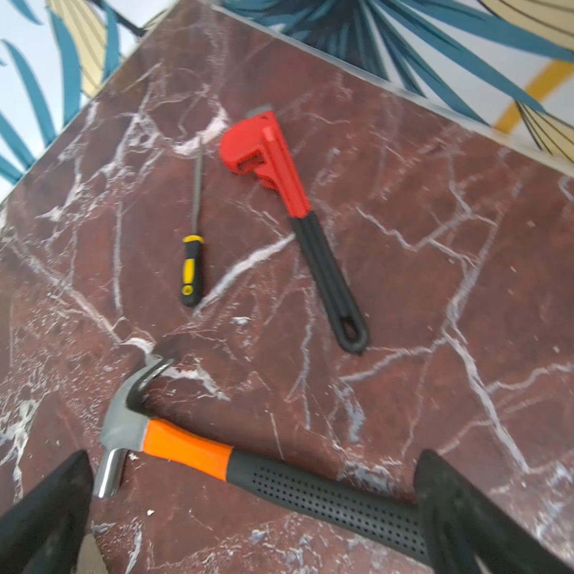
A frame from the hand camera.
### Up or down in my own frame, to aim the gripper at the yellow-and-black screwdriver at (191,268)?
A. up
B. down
B

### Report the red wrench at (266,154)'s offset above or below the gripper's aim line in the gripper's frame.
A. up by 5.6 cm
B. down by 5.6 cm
A

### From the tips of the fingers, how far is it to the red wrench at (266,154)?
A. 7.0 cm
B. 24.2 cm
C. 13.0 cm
B

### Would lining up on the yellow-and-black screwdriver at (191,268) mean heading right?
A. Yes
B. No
B

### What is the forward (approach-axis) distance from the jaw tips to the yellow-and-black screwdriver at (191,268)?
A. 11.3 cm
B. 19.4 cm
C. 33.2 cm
B

